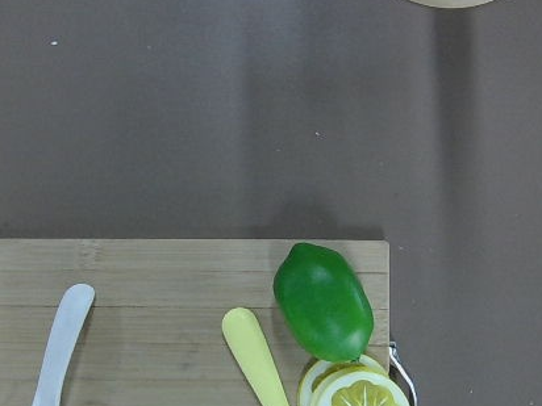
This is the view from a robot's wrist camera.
Input: Give the 3D distance separating the point at (126, 174) and the point at (528, 212). Measure in inches. Round it. Number only.
Output: 10
Input: Quick sanity check: the point at (126, 174) more than 9 inches out from the camera? Reply YES or NO.
Output: YES
Input: Between the point at (379, 204) and the point at (228, 66), how far is it (inches)? Round it. Number only.
Output: 5
Input: The point at (528, 212) is less than 9 inches from camera, true? Reply YES or NO.
Output: NO
Input: How far does the camera sit from the point at (379, 204) (inches)? Round it. Number only.
Output: 16
Input: Work out how far the point at (447, 273) is from the camera's viewpoint. Measure in inches. Round it. Number only.
Output: 15
